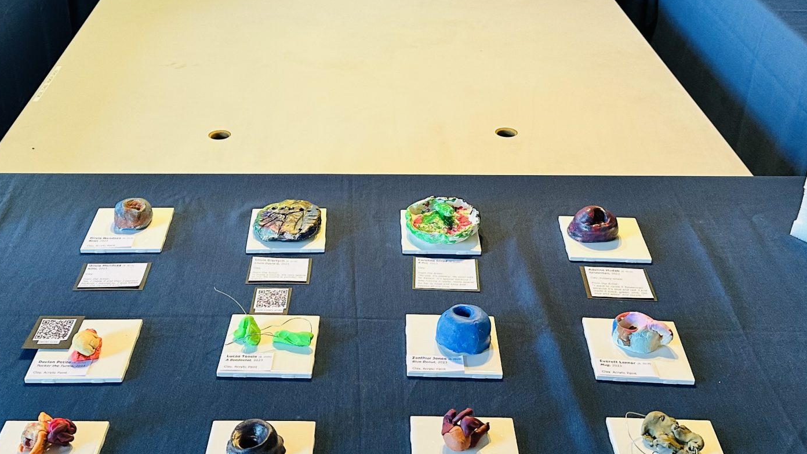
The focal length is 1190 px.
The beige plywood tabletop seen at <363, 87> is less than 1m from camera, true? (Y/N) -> N
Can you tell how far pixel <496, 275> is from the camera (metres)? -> It's about 1.754m away.
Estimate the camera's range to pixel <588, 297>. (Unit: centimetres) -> 171.0cm.
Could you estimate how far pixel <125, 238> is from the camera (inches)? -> The depth is 71.1in.
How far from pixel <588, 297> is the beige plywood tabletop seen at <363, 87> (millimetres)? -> Straight line: 840mm.
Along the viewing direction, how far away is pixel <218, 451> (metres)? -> The depth is 1.476m.
